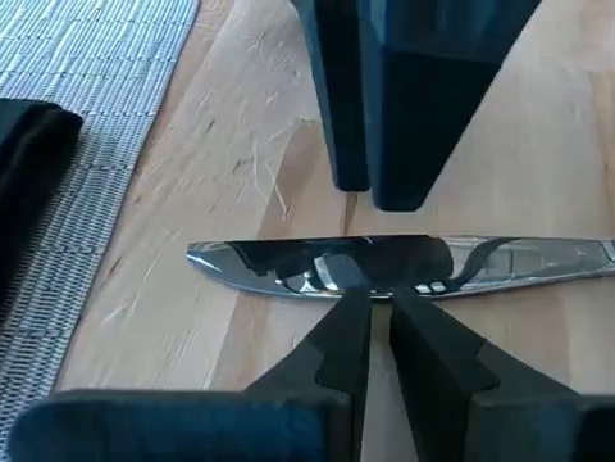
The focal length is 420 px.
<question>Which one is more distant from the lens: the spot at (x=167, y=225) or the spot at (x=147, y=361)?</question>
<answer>the spot at (x=167, y=225)</answer>
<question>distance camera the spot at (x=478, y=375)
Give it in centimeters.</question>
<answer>6.1 cm</answer>
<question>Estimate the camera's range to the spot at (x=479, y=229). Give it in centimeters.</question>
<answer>11.9 cm</answer>
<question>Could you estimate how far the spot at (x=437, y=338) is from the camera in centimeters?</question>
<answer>7.4 cm</answer>
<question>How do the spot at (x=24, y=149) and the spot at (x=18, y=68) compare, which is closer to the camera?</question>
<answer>the spot at (x=24, y=149)</answer>
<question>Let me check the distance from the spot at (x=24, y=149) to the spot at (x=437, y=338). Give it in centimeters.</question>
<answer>12.5 cm</answer>
